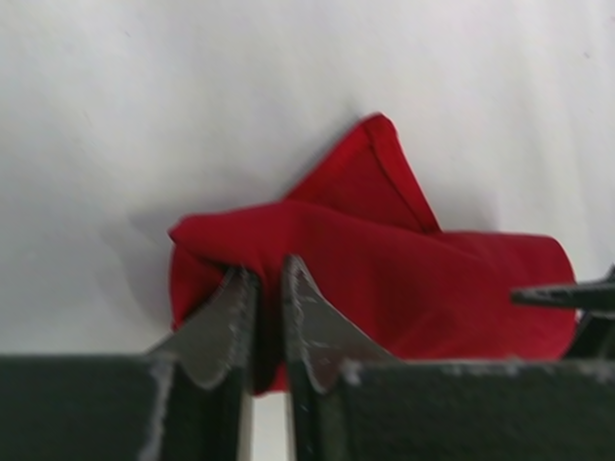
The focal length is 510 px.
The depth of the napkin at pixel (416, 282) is 19.1 centimetres.
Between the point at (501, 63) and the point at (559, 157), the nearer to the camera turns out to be the point at (501, 63).
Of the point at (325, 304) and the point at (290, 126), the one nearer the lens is the point at (325, 304).
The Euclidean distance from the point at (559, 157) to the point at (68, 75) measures 31.1 centimetres.
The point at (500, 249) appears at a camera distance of 22.9 centimetres.
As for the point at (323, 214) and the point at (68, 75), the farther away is the point at (323, 214).
